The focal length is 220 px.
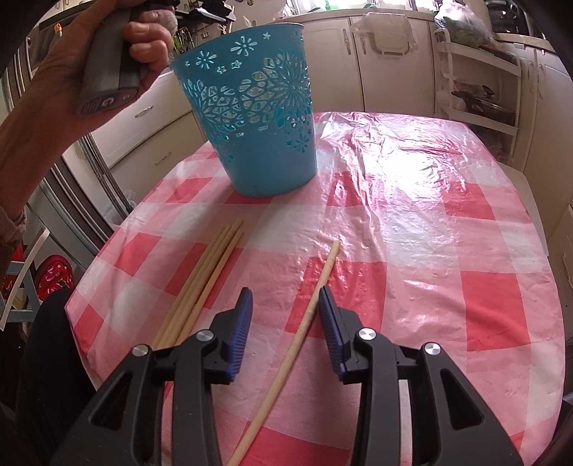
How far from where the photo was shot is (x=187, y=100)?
1.147m

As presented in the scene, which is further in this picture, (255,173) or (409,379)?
(255,173)

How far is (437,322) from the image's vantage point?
0.097m

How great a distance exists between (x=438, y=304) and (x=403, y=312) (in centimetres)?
2.5

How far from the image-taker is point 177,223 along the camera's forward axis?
8.90 inches

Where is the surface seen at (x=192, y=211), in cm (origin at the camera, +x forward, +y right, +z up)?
(23.5, -10.7, 3.3)

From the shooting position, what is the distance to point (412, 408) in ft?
0.174

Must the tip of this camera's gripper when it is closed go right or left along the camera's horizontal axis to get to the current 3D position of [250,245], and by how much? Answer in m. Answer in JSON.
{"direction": "left", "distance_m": 0.030}

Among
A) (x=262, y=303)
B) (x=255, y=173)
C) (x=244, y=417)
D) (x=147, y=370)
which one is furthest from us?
(x=255, y=173)

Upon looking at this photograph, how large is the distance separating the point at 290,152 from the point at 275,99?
0.053m

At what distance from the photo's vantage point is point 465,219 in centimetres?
13.9

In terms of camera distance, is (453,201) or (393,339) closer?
(393,339)

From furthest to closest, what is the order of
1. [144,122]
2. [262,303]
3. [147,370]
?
1. [144,122]
2. [262,303]
3. [147,370]

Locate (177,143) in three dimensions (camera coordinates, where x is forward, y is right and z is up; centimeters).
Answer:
(121.4, -71.5, 63.1)

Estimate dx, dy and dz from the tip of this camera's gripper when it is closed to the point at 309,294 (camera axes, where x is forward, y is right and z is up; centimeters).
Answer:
(0.5, 1.3, 0.3)

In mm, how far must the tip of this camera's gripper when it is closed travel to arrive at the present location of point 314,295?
17

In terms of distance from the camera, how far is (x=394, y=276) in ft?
0.415

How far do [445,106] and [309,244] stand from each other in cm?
93.6

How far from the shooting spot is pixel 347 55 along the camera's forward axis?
0.729 metres

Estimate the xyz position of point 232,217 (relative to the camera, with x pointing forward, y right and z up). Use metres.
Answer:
(0.210, -0.053, 0.023)

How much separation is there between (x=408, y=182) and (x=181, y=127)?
1474 mm

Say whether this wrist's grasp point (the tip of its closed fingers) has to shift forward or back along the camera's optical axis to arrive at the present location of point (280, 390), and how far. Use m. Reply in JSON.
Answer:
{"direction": "back", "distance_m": 0.034}

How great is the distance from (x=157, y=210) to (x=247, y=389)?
254mm

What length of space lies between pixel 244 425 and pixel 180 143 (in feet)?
5.024

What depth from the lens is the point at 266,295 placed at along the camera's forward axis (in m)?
0.140

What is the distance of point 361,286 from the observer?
0.421 ft
